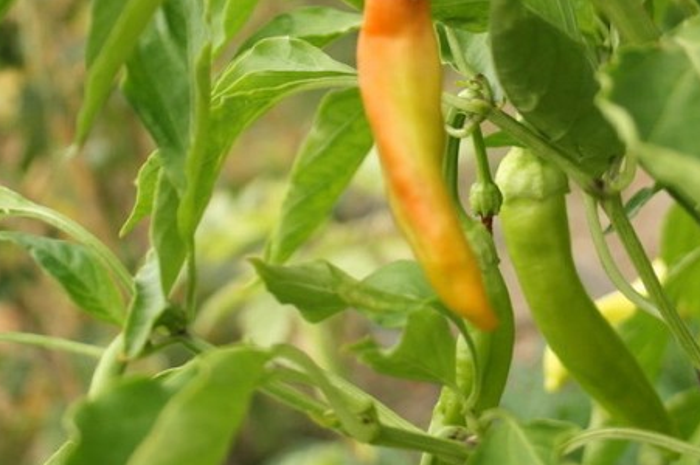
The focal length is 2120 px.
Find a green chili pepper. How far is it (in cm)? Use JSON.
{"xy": [568, 293], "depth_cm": 59.9}
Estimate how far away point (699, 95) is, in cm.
45.3
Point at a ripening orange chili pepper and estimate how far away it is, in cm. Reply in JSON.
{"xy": [413, 126], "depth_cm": 51.4}
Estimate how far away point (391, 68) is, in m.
0.51
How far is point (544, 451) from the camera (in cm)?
50.6
